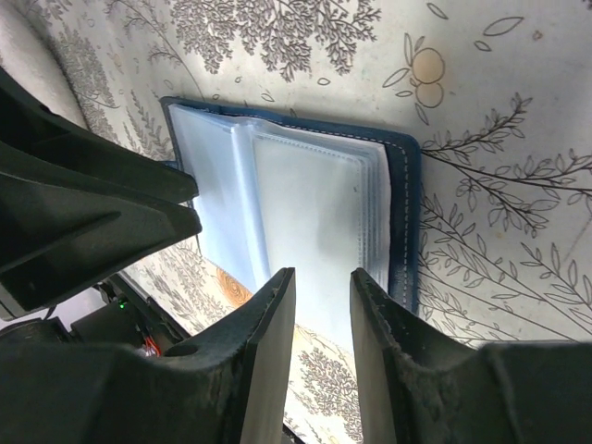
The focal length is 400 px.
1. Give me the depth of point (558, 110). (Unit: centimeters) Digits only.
9.1
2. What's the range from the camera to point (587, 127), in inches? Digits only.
3.5
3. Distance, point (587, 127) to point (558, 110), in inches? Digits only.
0.3
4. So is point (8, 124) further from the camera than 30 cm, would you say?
No
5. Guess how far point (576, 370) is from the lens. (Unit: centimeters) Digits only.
3.0
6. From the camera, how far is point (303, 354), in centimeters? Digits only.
23.5
